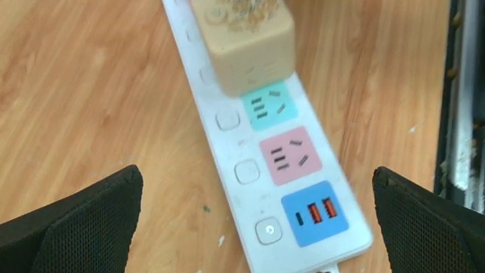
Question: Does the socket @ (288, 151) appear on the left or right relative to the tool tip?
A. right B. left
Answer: A

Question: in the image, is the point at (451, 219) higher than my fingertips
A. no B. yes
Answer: A

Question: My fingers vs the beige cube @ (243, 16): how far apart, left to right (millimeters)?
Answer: Left by 10 millimeters.

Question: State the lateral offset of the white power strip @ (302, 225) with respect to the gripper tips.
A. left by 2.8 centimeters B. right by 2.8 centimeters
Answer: B

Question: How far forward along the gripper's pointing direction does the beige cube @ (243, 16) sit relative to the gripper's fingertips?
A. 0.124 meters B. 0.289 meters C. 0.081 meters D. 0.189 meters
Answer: A

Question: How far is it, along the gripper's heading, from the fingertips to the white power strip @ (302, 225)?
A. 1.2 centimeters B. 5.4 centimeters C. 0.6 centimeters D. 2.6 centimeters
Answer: D

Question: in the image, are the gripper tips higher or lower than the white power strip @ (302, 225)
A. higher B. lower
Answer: A

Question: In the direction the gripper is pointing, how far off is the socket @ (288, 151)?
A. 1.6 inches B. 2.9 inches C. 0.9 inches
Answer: B

